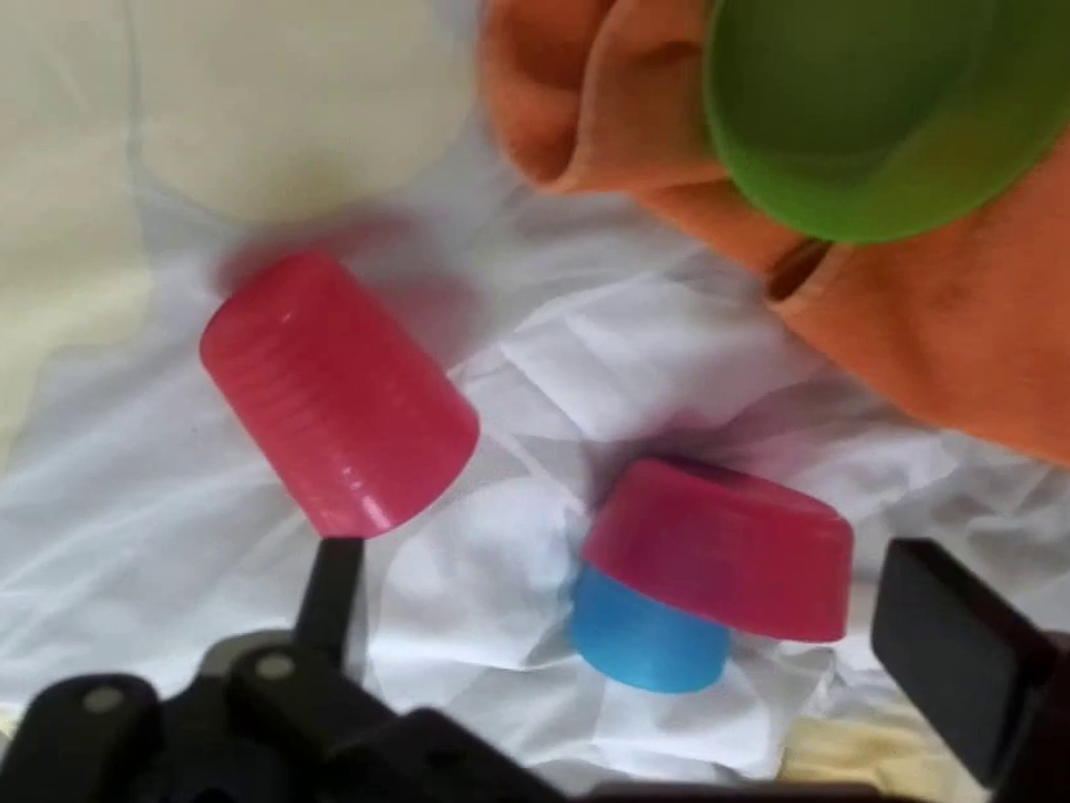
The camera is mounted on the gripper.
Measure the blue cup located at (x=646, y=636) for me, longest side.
7.0 centimetres
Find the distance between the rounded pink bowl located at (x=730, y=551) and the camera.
37.5 centimetres
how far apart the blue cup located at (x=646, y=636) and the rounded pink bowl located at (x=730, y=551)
5.5 centimetres
